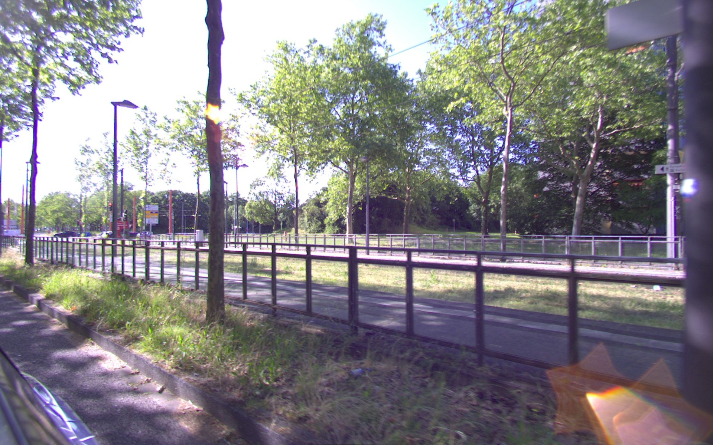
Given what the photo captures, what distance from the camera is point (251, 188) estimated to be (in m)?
65.6

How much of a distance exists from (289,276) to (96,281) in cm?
502

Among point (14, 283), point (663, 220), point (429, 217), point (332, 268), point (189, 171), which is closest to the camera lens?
point (14, 283)

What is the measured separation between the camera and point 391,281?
1020 cm

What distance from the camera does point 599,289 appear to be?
8425 millimetres

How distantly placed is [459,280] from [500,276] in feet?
4.77

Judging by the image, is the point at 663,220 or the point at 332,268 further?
the point at 663,220

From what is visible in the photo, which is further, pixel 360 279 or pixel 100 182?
pixel 100 182

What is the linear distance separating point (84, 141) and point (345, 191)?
36.3 meters

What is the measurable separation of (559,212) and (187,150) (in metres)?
31.0

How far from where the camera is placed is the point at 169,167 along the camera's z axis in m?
40.3

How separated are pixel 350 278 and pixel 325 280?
76 cm

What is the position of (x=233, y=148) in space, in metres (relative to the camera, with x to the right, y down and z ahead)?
(-9.19, -5.56, 28.97)

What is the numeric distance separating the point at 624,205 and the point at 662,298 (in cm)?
2935

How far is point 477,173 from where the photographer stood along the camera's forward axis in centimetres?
3785

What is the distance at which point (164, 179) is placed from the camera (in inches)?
1605

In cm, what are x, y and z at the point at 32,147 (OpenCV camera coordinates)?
(-1117, -254, 1299)

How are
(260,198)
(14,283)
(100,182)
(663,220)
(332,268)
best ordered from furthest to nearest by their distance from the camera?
(260,198) > (100,182) > (663,220) > (332,268) > (14,283)

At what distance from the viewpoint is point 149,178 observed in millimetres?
39210

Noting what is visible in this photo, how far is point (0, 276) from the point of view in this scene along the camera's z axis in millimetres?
11329

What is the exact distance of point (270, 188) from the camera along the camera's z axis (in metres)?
64.8

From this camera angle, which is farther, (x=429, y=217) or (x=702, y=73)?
(x=429, y=217)

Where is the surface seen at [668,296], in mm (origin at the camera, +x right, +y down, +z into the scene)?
(6386, 1479, 7461)
